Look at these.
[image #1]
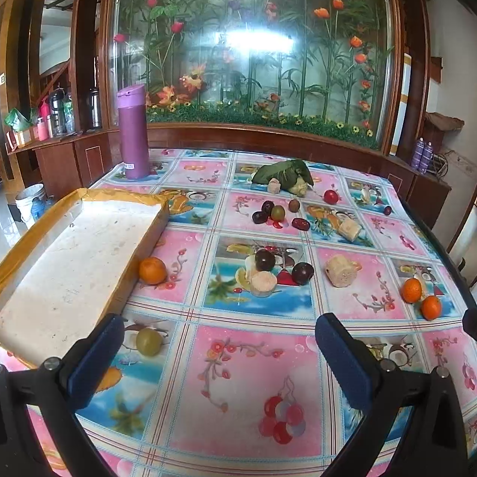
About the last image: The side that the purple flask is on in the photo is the left.
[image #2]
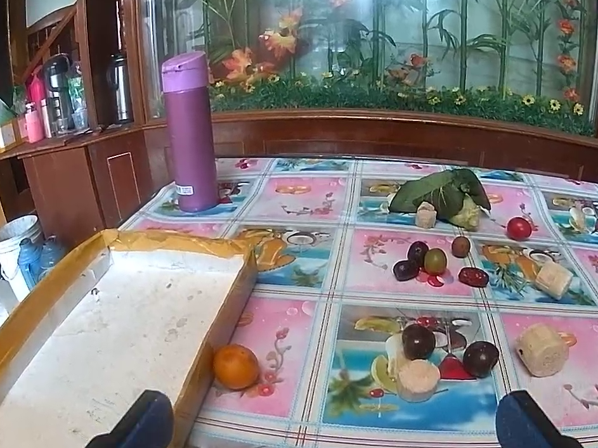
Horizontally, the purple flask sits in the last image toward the left.
